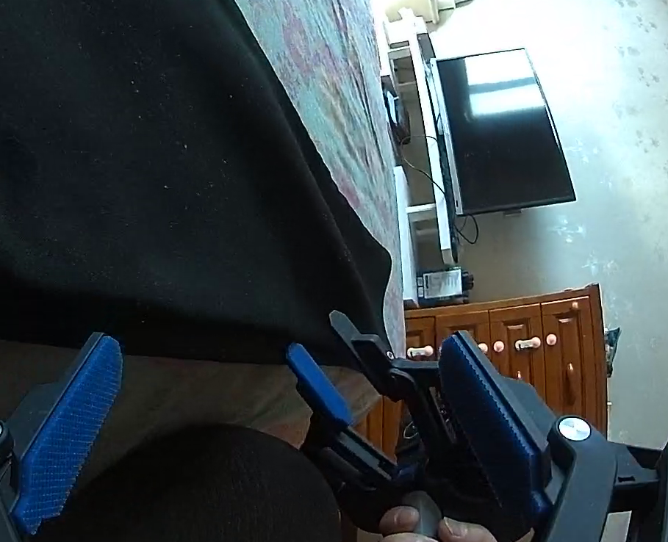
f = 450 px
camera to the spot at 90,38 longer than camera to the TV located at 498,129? No
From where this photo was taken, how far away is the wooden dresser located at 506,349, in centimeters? Roughly 146.9 centimeters
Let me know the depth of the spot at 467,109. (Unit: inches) Roughly 76.1 inches
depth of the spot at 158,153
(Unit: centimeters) Roughly 14.4 centimeters
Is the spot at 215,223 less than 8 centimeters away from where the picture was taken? No
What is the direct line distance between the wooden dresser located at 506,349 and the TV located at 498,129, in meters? Roughly 0.983 meters
